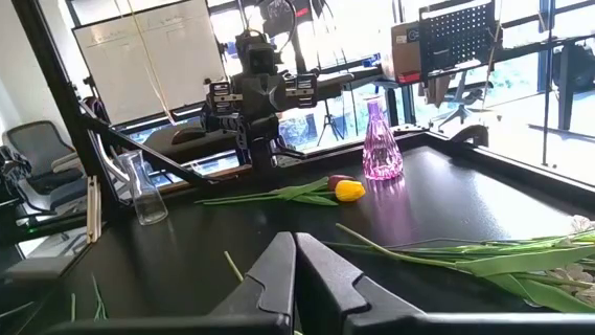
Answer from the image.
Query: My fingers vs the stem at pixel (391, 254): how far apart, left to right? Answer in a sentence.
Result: The off-center distance of the stem at pixel (391, 254) from the gripper centerline is 131 millimetres right.
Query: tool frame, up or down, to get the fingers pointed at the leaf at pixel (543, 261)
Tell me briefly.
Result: Shift down.
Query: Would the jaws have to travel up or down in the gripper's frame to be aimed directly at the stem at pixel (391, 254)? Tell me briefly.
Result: Move down.
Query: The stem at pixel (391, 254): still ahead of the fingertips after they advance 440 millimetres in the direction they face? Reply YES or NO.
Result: NO
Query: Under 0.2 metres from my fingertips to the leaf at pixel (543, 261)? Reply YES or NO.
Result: NO
